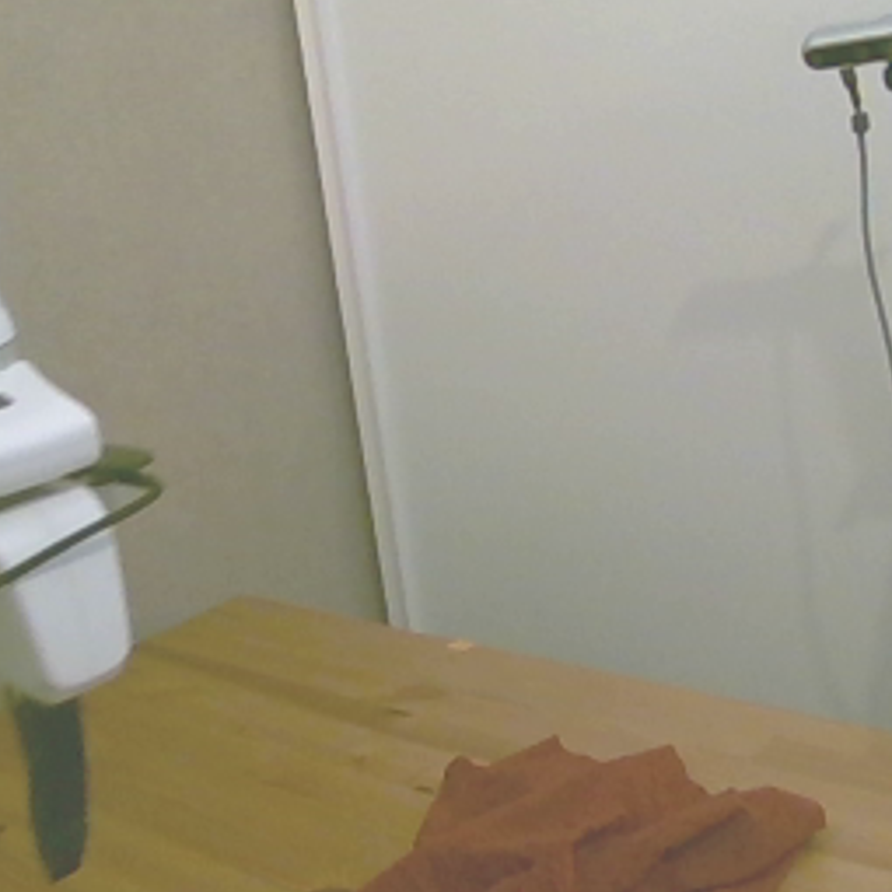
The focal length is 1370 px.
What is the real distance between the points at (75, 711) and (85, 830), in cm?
6.0
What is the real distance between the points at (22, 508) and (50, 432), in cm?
3.1
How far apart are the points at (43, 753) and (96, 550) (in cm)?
9.9
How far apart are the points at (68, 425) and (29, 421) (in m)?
0.01
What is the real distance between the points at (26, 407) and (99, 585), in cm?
7.4
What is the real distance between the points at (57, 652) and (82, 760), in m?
0.09
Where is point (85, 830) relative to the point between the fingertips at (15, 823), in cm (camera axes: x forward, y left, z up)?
-3.0, -4.0, 0.5
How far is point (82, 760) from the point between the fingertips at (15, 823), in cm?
7.1
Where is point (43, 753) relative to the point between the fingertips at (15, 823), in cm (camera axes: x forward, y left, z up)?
-6.0, -3.0, 4.5
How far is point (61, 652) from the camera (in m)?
0.51
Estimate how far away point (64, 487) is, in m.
0.52
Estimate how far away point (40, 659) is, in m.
0.52
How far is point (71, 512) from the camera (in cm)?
51.4
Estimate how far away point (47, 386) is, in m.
0.55
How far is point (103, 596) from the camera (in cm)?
52.0
